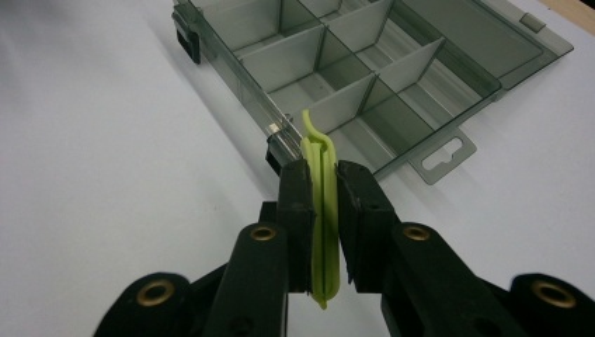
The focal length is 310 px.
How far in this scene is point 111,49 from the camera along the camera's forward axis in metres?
0.221

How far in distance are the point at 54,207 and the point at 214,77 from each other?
0.407 ft

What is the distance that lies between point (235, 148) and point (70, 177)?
0.306ft

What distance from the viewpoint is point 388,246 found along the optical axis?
0.068 metres

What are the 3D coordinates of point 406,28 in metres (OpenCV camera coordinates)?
(0.079, -0.101, 0.219)

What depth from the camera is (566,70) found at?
261 millimetres

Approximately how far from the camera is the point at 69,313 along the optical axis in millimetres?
141

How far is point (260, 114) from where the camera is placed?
0.594ft

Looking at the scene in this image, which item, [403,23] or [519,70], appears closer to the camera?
[403,23]

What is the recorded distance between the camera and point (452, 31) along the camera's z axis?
26.7 centimetres

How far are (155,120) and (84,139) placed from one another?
42mm

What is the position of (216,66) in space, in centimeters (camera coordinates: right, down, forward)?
(-5.5, -6.9, 20.8)

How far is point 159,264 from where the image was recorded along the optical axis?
15.5cm

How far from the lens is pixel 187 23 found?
0.634ft

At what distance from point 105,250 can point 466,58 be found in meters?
0.237

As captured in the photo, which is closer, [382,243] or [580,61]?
[382,243]

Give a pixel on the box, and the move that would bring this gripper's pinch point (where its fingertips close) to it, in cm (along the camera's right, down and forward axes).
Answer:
(337, 63), offset (1.8, -7.5, 8.9)

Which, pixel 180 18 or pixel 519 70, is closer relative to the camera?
pixel 180 18
